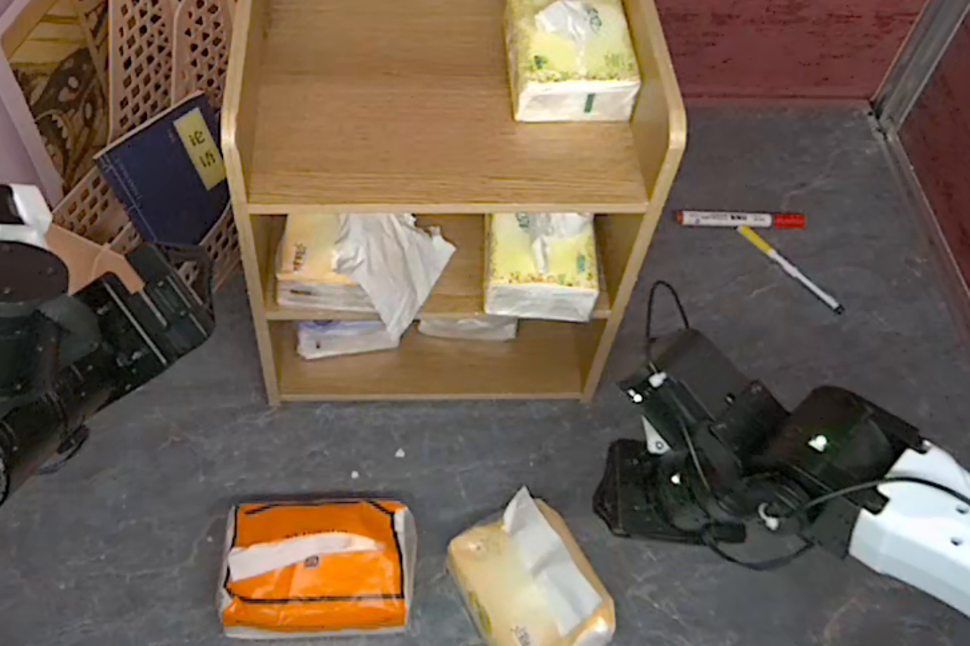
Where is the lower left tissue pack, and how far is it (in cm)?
(389, 266), 80.6 cm
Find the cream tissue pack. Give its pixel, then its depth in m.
(531, 595), 0.797 m
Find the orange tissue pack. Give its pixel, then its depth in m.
(287, 569), 0.789 m
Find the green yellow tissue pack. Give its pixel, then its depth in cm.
(573, 55), 74.8 cm
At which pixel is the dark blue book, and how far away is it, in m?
(158, 166), 0.972 m
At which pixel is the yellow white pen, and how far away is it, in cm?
(780, 258), 107.8 cm
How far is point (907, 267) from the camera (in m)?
1.088
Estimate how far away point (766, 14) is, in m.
1.169
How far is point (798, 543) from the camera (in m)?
0.887
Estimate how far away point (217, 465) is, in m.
0.931
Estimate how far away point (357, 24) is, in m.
0.853
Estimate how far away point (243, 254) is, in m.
0.766
